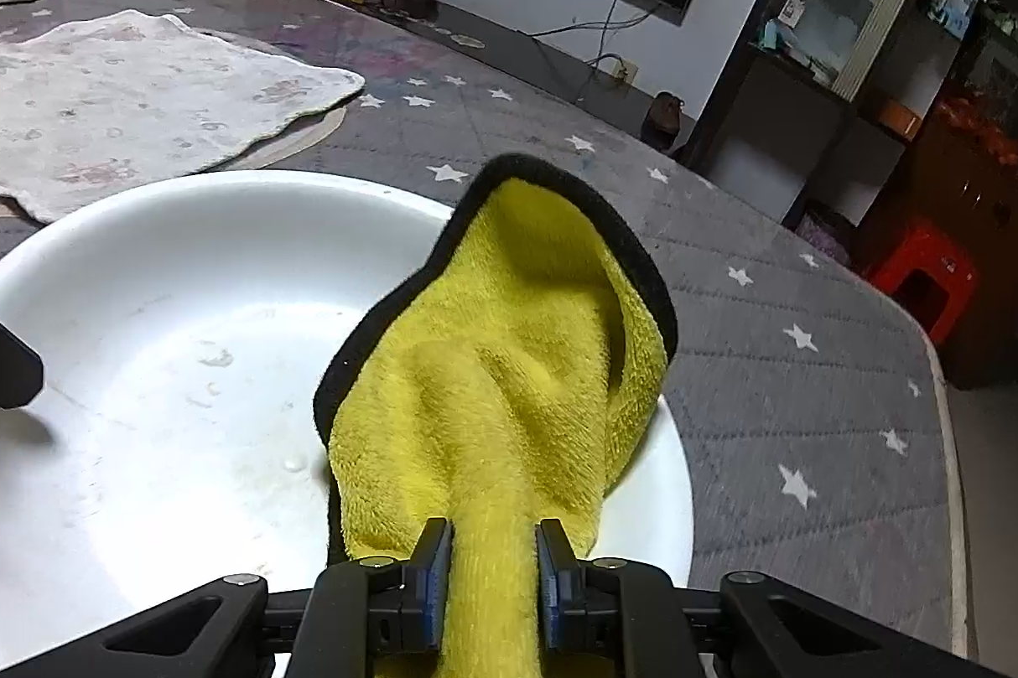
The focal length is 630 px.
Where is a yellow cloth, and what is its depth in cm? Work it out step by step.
Position in the image: (504, 401)
Opposite edges: (340, 405), (606, 492)
Apparent span = √((606 − 340)² + (492 − 405)²) = 280 px
Actual span ≈ 7.9 cm
Distance = focal length × actual span ÷ apparent span = 630 × 7.9 ÷ 280 = 17.8 cm
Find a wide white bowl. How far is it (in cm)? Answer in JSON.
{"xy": [187, 313], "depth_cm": 20.8}
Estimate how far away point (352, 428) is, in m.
0.167
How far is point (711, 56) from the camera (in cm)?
190.0
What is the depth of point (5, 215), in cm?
21.8
